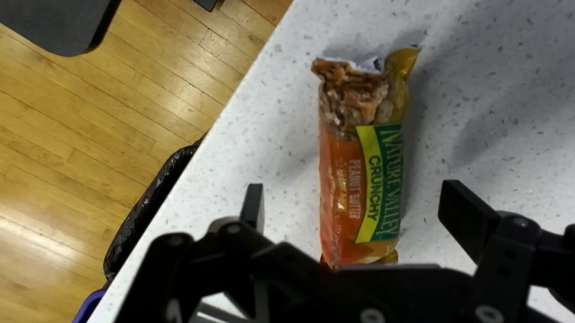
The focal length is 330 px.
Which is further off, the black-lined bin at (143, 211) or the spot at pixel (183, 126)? the spot at pixel (183, 126)
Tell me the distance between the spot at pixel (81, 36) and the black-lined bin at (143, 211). roughly 45.7 centimetres
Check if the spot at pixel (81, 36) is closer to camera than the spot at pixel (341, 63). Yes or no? no
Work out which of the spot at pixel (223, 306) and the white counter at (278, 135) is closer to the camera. the white counter at (278, 135)
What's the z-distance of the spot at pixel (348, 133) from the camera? roughly 14.7 centimetres
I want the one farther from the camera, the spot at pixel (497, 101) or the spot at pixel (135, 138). the spot at pixel (135, 138)
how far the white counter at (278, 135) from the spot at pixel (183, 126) roughly 95.7 centimetres
